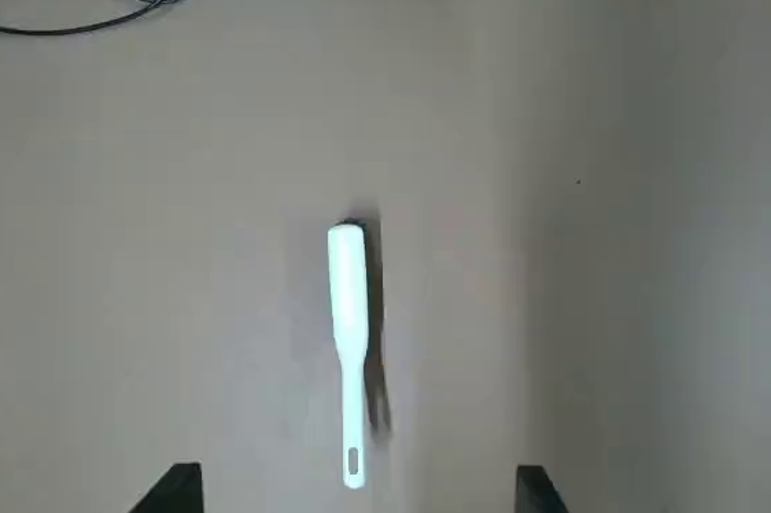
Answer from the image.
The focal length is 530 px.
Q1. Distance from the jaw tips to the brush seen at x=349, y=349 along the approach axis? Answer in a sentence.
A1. I'd say 407 mm.

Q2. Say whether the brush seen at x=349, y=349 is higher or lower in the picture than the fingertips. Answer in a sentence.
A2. The brush seen at x=349, y=349 is higher in the picture.

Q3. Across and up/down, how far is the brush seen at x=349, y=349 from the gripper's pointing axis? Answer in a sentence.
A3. Shift 43 mm left and 52 mm down.

